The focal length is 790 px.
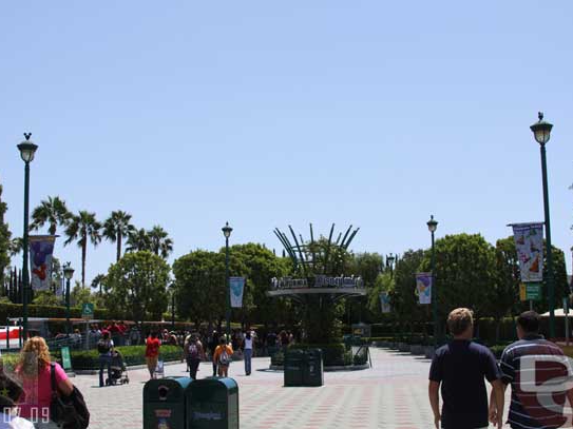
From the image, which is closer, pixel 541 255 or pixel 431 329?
pixel 541 255

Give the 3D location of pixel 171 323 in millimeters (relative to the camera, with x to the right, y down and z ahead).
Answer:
(-11051, 10446, 76114)

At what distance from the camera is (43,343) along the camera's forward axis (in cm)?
746

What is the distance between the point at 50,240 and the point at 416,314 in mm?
42217

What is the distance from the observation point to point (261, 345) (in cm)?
5711

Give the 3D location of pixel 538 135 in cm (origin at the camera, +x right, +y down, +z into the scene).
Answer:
(549, -172, 1716)

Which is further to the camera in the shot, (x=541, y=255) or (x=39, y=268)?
(x=39, y=268)

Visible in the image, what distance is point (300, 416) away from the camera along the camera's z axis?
15576mm

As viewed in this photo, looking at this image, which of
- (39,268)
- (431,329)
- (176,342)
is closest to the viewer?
(39,268)

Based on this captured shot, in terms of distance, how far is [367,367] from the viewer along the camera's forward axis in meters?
34.5

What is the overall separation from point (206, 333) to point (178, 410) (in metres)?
47.4

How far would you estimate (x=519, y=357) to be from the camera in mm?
7174

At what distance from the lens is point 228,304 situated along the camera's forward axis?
122 ft

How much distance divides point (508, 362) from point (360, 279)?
28.7m

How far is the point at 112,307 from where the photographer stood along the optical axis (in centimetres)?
6596

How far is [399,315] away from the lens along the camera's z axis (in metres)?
63.5

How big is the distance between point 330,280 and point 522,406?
89.6ft

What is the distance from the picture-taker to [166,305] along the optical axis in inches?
2664

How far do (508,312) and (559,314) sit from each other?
18376 millimetres

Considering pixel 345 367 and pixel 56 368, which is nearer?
pixel 56 368

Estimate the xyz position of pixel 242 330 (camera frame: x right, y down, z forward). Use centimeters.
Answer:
(-331, 867, 5913)

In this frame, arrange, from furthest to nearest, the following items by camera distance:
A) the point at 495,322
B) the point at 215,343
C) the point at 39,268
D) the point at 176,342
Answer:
the point at 495,322 → the point at 176,342 → the point at 215,343 → the point at 39,268

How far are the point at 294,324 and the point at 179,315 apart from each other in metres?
9.89
